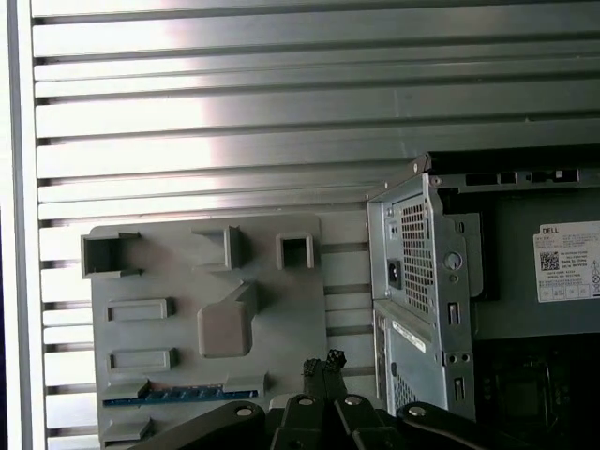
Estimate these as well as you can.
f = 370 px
the ram at pixel <179, 397> to the spot at pixel <160, 425> straight line (m): 0.043
the holder plate at pixel <207, 282> to the spot at pixel <420, 420> straight line (m): 0.276
the spot at pixel <518, 58> to the spot at pixel <428, 328> straight line (m): 0.301
the spot at pixel <122, 228> to the spot at pixel <112, 434> straight line (m): 0.183
